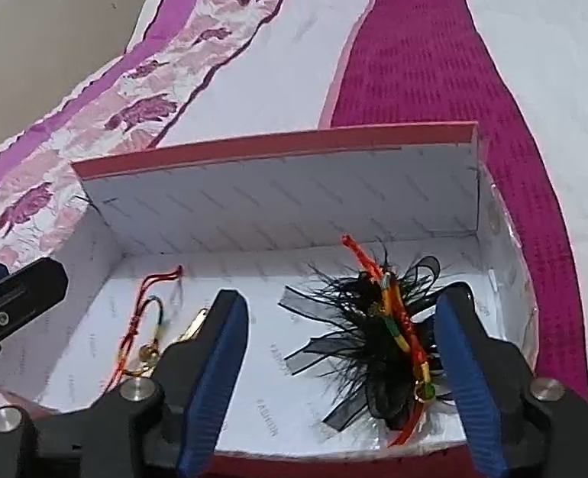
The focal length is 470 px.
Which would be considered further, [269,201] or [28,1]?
[28,1]

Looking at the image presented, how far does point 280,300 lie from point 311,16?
0.671 metres

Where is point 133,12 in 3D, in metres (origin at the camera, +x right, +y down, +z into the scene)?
(-0.899, -1.188, 2.216)

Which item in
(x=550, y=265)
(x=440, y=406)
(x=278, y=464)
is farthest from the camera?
(x=550, y=265)

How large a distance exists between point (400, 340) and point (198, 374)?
121 millimetres

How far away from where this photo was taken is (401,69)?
49.5cm

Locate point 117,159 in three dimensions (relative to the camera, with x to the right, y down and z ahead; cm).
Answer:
(-11.8, -4.9, 29.3)

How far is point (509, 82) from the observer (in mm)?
411

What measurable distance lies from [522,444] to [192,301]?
253 millimetres

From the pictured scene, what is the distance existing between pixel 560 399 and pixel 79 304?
1.023ft

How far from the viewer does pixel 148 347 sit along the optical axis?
26.8cm

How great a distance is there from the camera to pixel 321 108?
1.531 ft

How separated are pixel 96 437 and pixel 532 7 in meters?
0.747

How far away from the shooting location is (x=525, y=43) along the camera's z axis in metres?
0.478

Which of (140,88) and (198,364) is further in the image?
(140,88)

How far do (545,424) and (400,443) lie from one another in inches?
5.31

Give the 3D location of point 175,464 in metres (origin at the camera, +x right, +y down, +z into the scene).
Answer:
(-0.020, 0.037, 0.068)

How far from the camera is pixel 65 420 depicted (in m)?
0.078

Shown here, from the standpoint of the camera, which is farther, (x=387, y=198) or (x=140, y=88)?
(x=140, y=88)

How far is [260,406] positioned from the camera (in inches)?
8.90

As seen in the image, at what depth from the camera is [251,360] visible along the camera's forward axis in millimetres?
250

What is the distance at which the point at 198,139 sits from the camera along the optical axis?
0.489 meters

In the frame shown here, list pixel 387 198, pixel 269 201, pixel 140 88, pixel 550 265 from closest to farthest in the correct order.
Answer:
pixel 550 265, pixel 387 198, pixel 269 201, pixel 140 88
